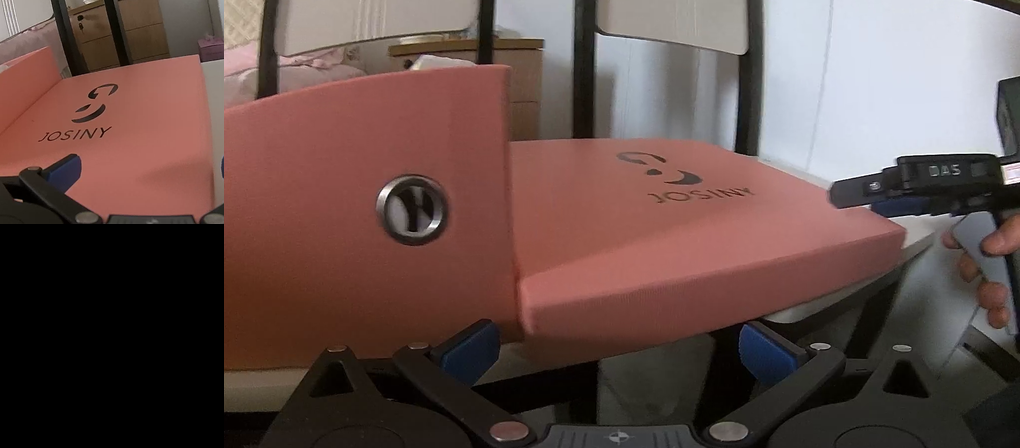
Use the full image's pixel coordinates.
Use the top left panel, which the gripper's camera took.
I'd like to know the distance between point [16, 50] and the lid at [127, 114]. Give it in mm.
Estimated: 656 millimeters.
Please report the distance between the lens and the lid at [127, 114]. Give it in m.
That's 0.243 meters.
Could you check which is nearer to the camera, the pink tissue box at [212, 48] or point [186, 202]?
Should be point [186, 202].
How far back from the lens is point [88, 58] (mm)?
It's about 985 millimeters away.
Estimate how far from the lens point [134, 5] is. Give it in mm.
Somewhere near 822 millimeters.
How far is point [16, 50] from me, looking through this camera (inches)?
28.7 inches.
